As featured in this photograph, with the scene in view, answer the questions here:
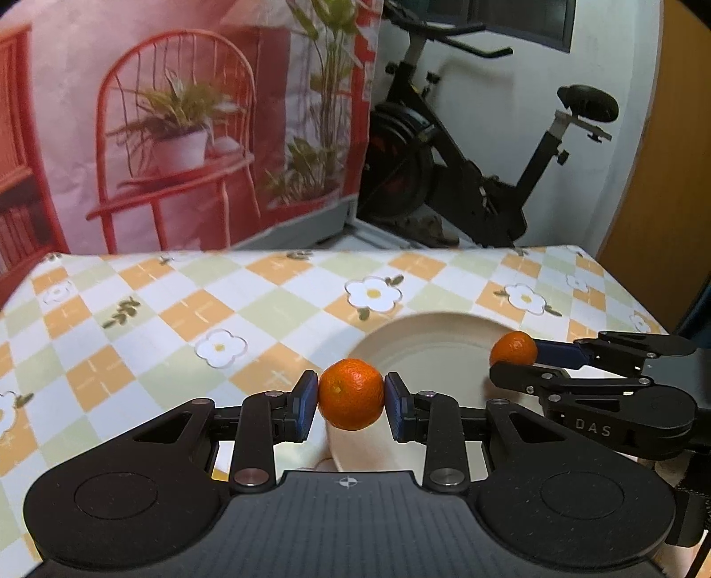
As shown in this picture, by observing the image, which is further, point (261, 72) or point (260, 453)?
point (261, 72)

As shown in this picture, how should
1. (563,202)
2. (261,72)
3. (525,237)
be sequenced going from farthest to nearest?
(525,237) → (563,202) → (261,72)

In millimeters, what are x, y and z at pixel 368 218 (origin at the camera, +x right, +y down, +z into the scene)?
(82, -351, 1406)

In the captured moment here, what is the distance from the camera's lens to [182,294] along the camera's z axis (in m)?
0.306

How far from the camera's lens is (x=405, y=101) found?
1068 mm

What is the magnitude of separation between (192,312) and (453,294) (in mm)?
265

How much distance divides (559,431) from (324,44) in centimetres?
105.2

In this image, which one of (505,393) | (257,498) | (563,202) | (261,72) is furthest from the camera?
(563,202)

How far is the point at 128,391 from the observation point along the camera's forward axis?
0.694 feet

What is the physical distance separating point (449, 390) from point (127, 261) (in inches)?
15.14

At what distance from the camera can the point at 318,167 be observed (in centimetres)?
102.7

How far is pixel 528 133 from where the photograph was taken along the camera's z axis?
41.69 inches

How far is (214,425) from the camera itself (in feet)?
0.302

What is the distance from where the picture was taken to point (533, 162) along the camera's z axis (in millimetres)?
893

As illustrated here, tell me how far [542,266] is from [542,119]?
987 millimetres

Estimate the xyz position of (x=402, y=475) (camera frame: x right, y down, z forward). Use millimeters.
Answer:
(11, 36, 62)

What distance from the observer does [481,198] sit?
101.9 cm

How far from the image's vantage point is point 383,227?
1.376 m

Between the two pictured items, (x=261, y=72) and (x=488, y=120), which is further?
(x=488, y=120)

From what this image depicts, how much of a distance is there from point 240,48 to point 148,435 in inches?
32.90

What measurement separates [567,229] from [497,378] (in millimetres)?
1292

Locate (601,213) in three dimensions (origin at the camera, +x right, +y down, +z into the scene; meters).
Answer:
(1.002, -0.344, 1.008)

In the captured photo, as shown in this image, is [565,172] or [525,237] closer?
[565,172]
